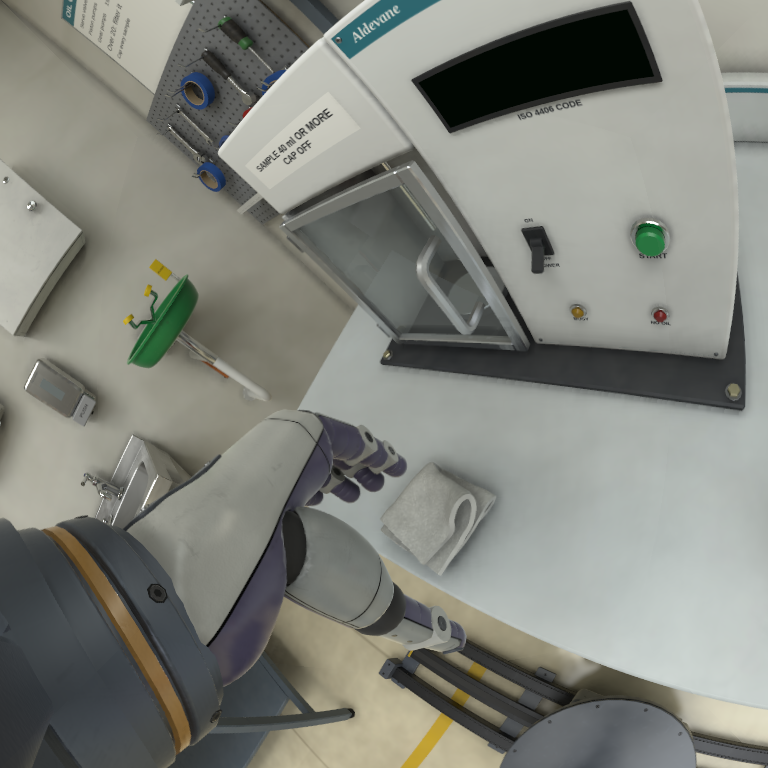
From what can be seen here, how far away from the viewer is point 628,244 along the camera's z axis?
0.18 meters

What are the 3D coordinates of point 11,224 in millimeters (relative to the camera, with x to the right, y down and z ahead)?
(-1033, -442, 557)

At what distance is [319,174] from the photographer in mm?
263

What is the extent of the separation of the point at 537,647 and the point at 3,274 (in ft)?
6.02

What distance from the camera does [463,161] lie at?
19.7 cm

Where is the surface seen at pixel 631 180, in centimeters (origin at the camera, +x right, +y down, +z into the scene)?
(13.6, -11.2, 14.6)

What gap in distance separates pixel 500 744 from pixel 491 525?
0.99 m

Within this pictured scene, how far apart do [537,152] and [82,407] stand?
1.21 m

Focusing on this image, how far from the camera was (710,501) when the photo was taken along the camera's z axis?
7.01 inches

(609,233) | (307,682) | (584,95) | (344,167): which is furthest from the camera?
(307,682)

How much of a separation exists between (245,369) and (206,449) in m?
0.33

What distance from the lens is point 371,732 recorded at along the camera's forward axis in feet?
2.85

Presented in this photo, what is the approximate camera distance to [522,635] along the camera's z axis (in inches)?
33.11

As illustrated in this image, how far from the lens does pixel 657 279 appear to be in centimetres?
19.2

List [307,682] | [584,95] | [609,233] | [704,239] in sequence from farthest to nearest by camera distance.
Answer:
[307,682]
[609,233]
[704,239]
[584,95]

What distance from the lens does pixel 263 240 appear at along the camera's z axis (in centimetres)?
127.4

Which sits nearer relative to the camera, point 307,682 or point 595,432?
point 595,432

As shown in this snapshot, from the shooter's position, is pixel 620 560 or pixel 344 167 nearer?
pixel 620 560

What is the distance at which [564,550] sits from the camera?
23.5cm

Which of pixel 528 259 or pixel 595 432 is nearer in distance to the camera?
pixel 528 259

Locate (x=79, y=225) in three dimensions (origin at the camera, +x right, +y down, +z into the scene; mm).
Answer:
(-978, -509, 803)

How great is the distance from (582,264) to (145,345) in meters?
0.90

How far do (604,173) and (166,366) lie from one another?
1277 mm
